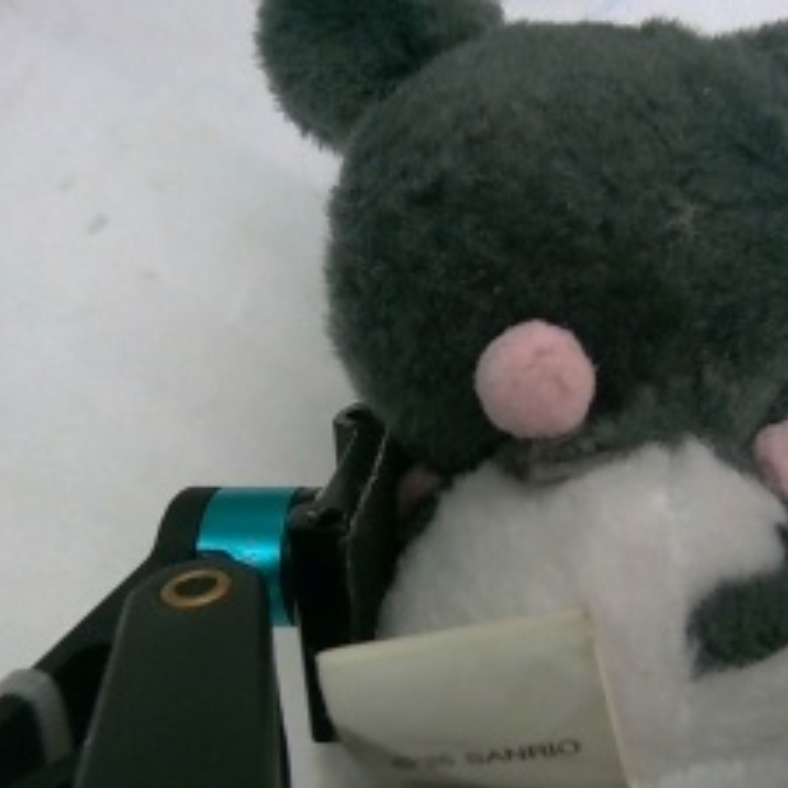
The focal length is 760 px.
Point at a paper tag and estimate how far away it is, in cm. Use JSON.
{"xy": [467, 705], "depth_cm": 6.2}
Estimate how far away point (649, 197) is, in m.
0.07
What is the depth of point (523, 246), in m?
0.07
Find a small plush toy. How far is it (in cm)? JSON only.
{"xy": [614, 183], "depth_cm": 6.9}
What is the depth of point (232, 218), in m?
0.16
